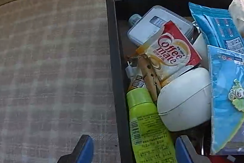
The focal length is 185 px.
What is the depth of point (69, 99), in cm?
24.6
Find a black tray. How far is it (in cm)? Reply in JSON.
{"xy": [117, 83], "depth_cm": 20.3}
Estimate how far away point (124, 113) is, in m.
0.189
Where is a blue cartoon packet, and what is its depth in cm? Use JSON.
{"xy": [233, 101], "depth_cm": 14.8}
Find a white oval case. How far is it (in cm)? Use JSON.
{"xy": [186, 102], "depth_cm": 15.5}
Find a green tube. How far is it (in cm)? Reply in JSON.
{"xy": [157, 161], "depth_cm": 16.7}
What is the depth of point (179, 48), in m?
0.198
